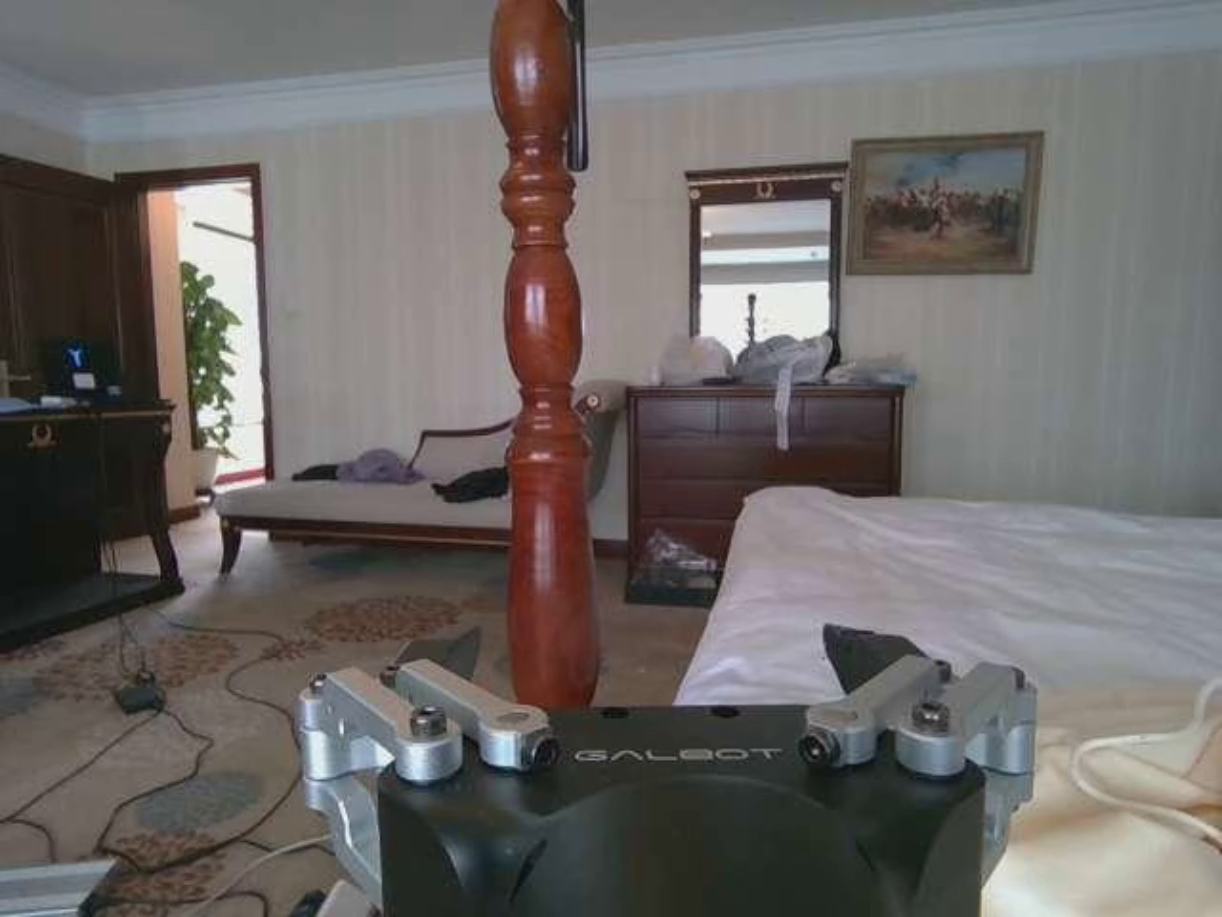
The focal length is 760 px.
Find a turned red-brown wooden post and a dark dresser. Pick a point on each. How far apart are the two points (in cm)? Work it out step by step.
Turned red-brown wooden post: pixel (554, 639), depth ≈ 75.8 cm
Dark dresser: pixel (701, 440), depth ≈ 328.2 cm
Offset in the image plane ≈ 52.4 cm
Depth offset = 328.2 - 75.8 = 252.4 cm
Distance = √(offset in the image plane² + depth offset²) = √(52.4² + 252.4²) = 257.8 cm
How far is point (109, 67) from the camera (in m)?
3.820
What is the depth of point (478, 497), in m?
3.291
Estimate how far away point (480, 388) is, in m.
3.990
